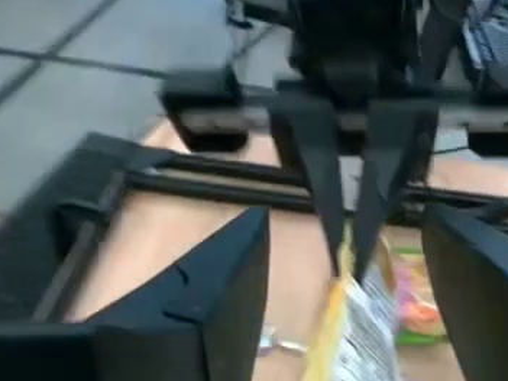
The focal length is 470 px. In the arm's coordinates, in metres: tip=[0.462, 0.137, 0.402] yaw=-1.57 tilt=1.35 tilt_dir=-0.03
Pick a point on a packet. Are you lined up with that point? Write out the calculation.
Packet: pixel (361, 328)
Spot straight below the gripper: (314, 362)
Gap right in the picture: about 0.018 m
Gap up in the picture: about 0.019 m
Picture right, in the arm's axes = (cos(yaw), sin(yaw)) = (cos(-1.57), sin(-1.57)) = (0.001, -1.000)
Picture up, in the arm's axes = (-sin(yaw), cos(yaw)) = (1.000, 0.001)
Move = gap right * picture right + gap up * picture up = 0.018 * (0.001, -1.000) + 0.019 * (1.000, 0.001) = (0.019, -0.018) m
Goal = tip + move = (0.462, 0.137) + (0.019, -0.018) = (0.481, 0.119) m
Length of the move = sqrt(0.019^2 + (-0.018)^2) = 0.026 m
Lined up (within 0.02 m)? 0.026 >= 0.02, so no
